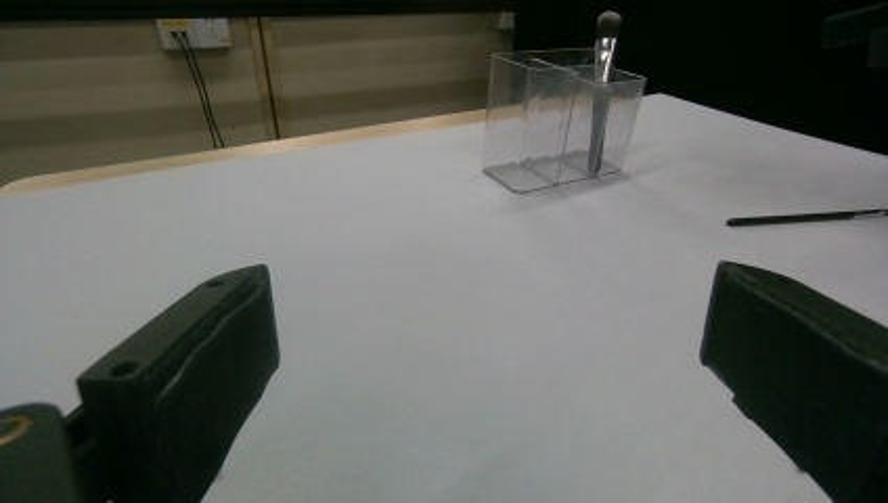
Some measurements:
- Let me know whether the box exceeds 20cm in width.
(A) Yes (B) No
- B
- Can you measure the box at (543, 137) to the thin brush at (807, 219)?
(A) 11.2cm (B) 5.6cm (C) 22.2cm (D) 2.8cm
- C
